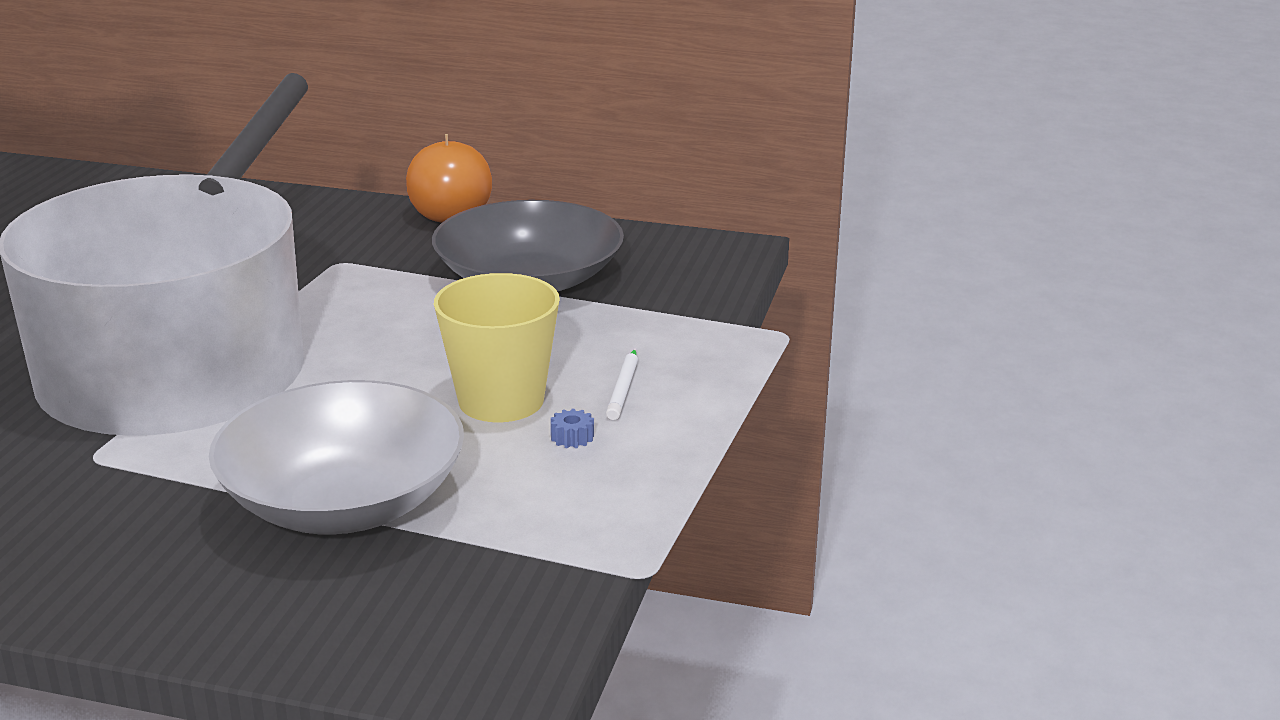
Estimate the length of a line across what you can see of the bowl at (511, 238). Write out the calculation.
Physical size ≈ 15.2 cm
Opposite edges: (436, 228), (614, 254)
Apparent size = sqrt((614 - 436)^2 + (254 - 228)^2) = 180 px
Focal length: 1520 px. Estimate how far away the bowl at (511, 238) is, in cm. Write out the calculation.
Distance = focal length * physical size / apparent size = 1520 * 15.2 / 180 = 128.4 cm
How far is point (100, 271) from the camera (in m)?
1.17
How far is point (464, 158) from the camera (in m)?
1.35
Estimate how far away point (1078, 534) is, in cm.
203.7
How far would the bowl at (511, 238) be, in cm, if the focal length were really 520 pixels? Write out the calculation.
Distance = focal length * physical size / apparent size = 520 * 15.2 / 180 = 43.9 cm
